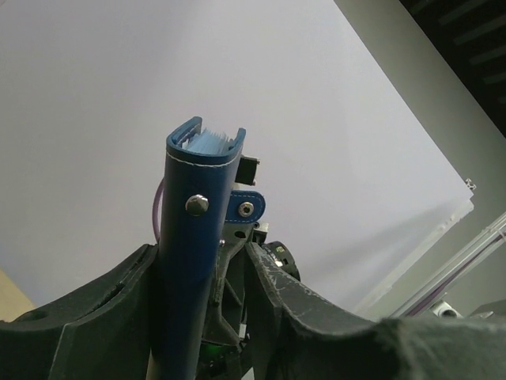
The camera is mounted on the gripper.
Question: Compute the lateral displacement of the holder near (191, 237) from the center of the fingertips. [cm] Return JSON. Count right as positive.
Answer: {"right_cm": -0.1}

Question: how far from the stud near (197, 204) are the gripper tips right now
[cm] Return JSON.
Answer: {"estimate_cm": 5.2}

